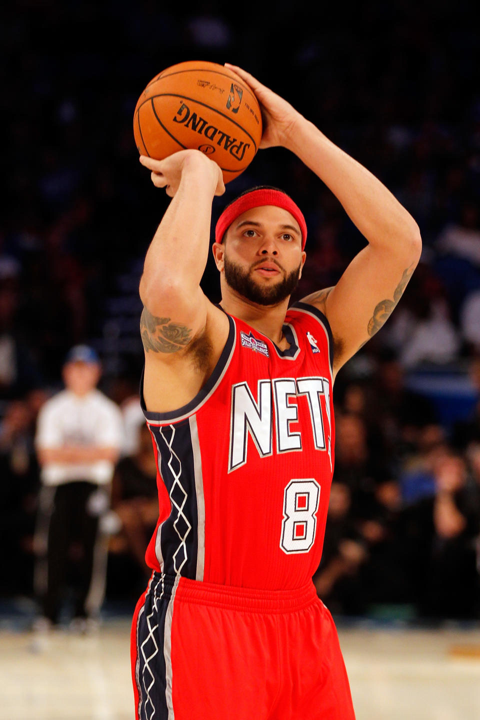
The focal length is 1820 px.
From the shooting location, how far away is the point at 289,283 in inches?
248

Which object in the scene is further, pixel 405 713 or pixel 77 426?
pixel 77 426

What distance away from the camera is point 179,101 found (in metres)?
6.21

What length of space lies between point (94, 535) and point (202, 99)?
11.7 metres

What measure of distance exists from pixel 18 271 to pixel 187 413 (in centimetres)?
1869

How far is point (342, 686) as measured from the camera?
5.66m

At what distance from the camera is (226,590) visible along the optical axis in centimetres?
557

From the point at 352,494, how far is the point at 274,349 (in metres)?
12.5

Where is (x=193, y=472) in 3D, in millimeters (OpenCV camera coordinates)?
(-145, 347, 5621)

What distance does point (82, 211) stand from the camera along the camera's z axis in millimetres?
25922

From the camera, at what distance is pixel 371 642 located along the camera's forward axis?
1591 cm

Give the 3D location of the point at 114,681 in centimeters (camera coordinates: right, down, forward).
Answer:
(-93, 237, 1338)

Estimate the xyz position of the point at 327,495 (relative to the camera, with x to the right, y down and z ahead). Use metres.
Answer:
(0.29, 0.45, 6.00)

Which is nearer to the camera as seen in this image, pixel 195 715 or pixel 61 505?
pixel 195 715

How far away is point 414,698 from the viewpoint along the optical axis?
41.4 feet

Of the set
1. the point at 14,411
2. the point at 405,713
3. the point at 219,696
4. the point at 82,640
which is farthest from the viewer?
the point at 14,411

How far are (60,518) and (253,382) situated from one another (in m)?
11.7

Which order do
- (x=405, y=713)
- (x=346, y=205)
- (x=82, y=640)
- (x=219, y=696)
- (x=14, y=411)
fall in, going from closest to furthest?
(x=219, y=696), (x=346, y=205), (x=405, y=713), (x=82, y=640), (x=14, y=411)

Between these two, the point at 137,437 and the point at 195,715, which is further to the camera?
the point at 137,437

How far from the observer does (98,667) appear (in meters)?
14.3

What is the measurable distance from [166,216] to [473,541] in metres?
12.5

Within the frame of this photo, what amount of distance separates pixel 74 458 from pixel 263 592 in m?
11.6

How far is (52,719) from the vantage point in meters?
11.5
